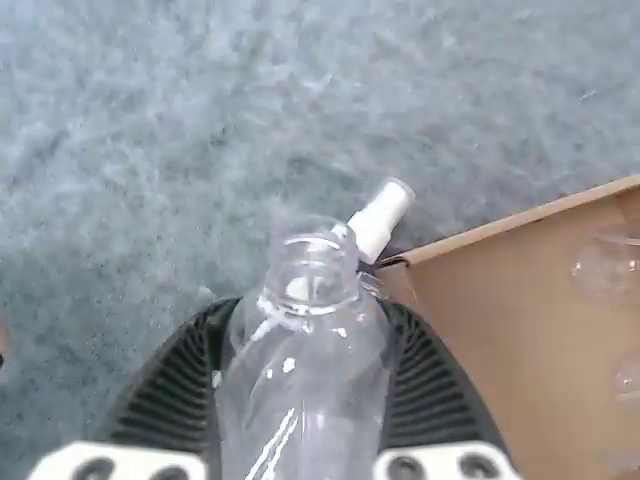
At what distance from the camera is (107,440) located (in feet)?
0.26

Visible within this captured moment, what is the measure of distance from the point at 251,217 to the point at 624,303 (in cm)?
20.5

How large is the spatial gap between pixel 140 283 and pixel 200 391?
5.35 inches

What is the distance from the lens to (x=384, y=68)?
0.24 metres

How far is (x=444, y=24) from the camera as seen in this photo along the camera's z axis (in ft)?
0.83

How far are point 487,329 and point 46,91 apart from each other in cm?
25.2

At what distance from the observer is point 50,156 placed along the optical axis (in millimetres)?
218

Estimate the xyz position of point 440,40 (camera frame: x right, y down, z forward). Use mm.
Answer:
(62, -111, 251)

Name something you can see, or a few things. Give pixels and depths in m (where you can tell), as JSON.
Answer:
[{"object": "clear bottle", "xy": [301, 384]}, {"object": "cardboard box", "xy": [520, 331], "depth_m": 0.237}, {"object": "table", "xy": [121, 120], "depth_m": 0.225}]

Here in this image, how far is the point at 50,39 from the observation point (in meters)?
0.23

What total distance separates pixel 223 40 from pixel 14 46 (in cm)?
10.2

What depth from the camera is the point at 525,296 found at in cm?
24.0

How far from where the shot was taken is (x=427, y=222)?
23.8 centimetres

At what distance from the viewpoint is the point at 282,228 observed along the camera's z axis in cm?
22.6

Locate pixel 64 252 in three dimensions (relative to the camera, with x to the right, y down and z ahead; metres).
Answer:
(-0.125, 0.006, 0.214)
